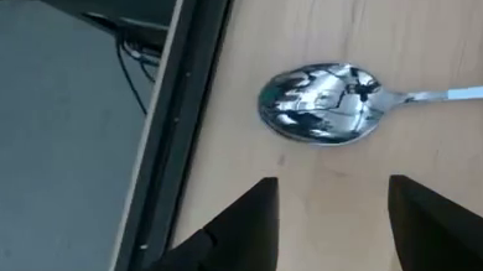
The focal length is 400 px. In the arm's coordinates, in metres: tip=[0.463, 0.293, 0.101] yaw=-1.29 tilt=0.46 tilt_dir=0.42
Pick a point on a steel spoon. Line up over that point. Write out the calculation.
Steel spoon: pixel (321, 103)
Where the gripper would land: (327, 176)
Offset right in the image ≈ -0.003 m
Offset up in the image ≈ 0.034 m
Image right, in the arm's axes = (cos(yaw), sin(yaw)) = (cos(-1.29), sin(-1.29)) = (0.277, -0.961)
Image up, in the arm's axes = (-sin(yaw), cos(yaw)) = (0.961, 0.277)
Move = offset right · image right + offset up · image up = -0.003 · (0.277, -0.961) + 0.034 · (0.961, 0.277) = (0.032, 0.012) m
Target = tip + move = (0.463, 0.293) + (0.032, 0.012) = (0.495, 0.305) m
Distance to move = √(0.032² + 0.012²) = 0.034 m
Lined up already (within 0.02 m)? 0.034 ≥ 0.02, so no
